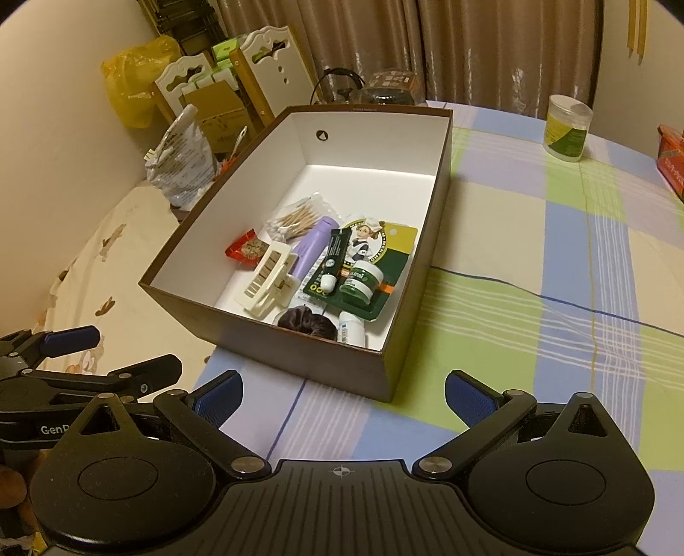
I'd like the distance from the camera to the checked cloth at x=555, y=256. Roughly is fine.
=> About 13in
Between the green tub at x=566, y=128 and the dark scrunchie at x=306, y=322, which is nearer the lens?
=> The dark scrunchie
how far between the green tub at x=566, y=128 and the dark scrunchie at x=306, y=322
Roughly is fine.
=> About 20in
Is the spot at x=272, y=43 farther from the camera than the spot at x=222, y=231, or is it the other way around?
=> The spot at x=272, y=43
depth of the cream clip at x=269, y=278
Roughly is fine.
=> About 14in
